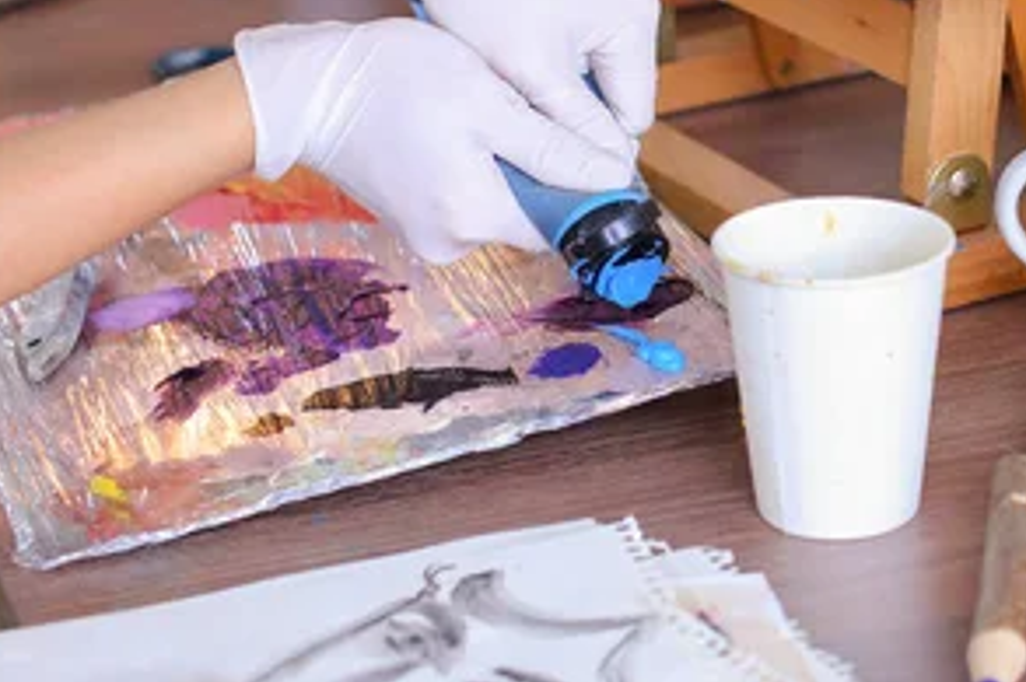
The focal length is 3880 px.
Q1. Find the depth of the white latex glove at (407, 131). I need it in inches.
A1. 50.6 in.

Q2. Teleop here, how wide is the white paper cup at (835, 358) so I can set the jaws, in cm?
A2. 6.2 cm.

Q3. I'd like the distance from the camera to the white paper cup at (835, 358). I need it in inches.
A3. 46.6 in.

